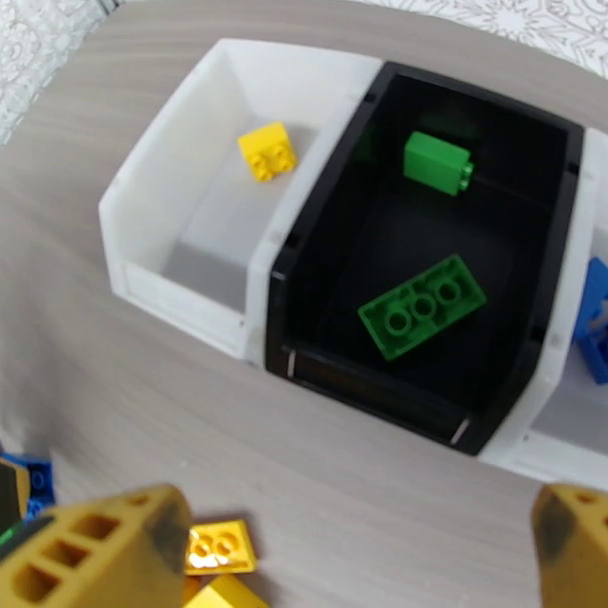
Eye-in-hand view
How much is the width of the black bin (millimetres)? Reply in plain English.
Around 119 mm across.
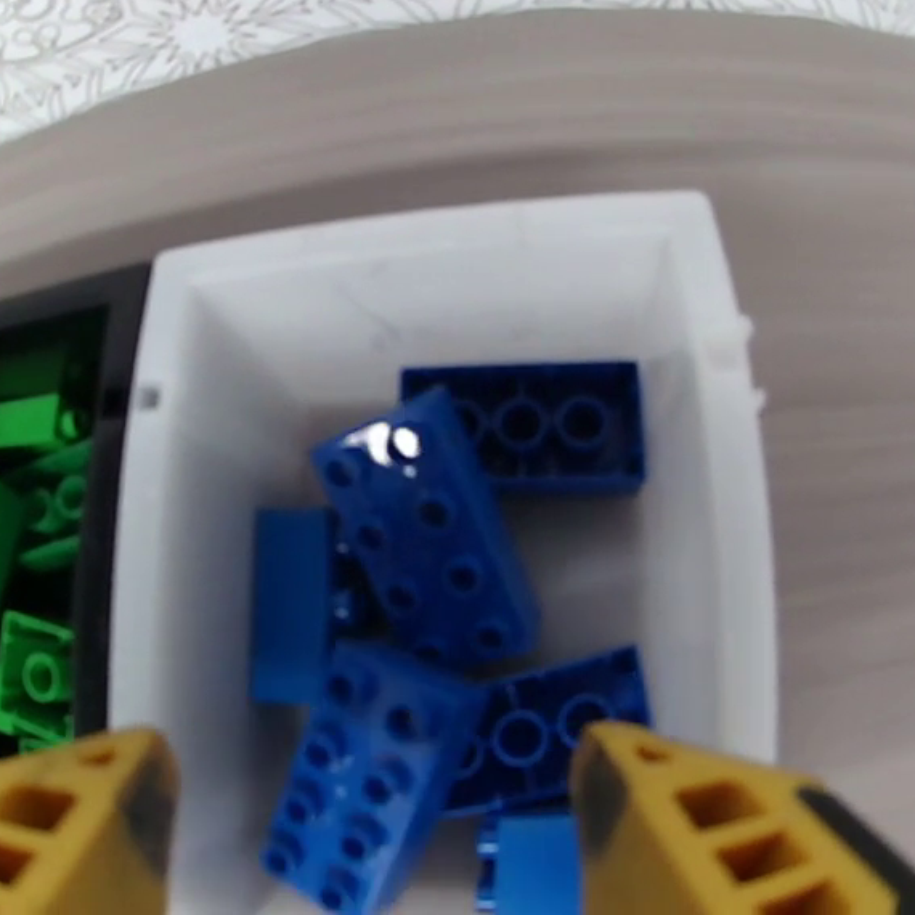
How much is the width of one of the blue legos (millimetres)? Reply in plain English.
Around 35 mm across.
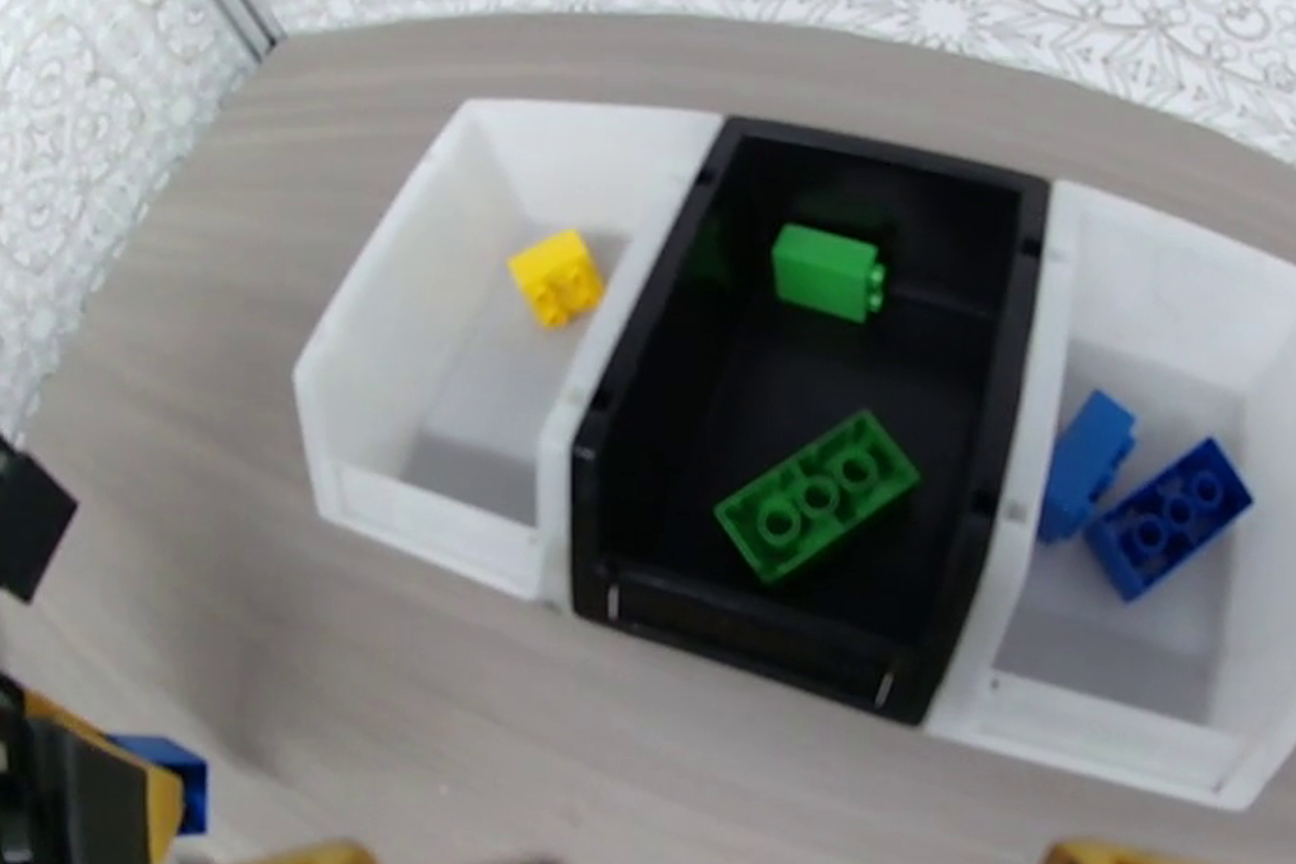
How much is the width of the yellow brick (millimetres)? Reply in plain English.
Around 32 mm across.
